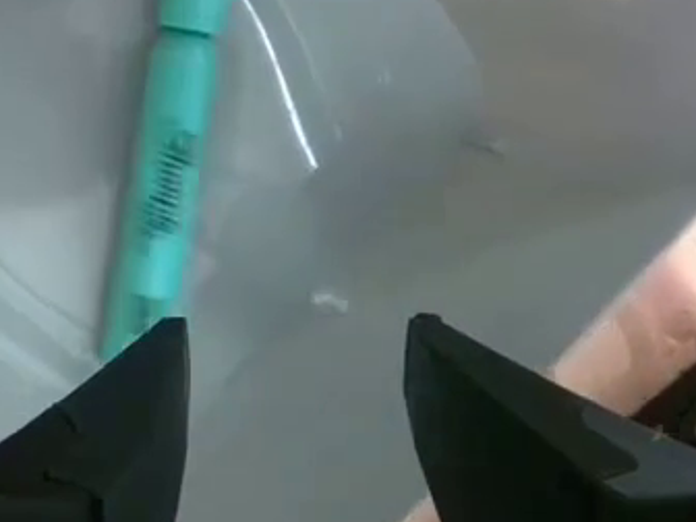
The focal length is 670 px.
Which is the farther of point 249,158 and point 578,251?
point 249,158

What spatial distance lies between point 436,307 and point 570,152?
5.1 cm

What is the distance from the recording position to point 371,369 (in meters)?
0.175

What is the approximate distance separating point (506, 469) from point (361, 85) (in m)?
0.136

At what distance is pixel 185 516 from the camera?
17.8cm

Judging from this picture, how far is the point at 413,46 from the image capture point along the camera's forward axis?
0.196 m

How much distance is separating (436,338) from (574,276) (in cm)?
6.9

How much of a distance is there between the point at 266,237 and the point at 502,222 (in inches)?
2.54

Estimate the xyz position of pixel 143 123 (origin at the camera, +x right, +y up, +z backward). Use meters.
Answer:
(-0.051, 0.034, -0.162)

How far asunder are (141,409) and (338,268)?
0.446ft

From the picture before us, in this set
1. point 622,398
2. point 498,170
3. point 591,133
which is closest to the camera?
point 591,133

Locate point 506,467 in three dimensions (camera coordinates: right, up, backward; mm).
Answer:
(17, -23, -80)

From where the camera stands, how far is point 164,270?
0.555ft

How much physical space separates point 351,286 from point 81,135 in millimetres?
87

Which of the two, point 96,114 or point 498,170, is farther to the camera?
point 498,170

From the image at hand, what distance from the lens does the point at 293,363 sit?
193mm

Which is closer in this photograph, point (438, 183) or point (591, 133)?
point (591, 133)

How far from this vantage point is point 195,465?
0.618 feet

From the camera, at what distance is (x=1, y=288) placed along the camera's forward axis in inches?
6.57

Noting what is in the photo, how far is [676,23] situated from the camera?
0.144m

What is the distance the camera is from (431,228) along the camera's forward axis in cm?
19.5

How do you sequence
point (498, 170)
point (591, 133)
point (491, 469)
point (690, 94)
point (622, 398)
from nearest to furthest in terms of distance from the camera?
point (491, 469), point (690, 94), point (591, 133), point (498, 170), point (622, 398)

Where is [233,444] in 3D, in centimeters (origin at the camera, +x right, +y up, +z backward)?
(-3.2, -5.1, -18.6)
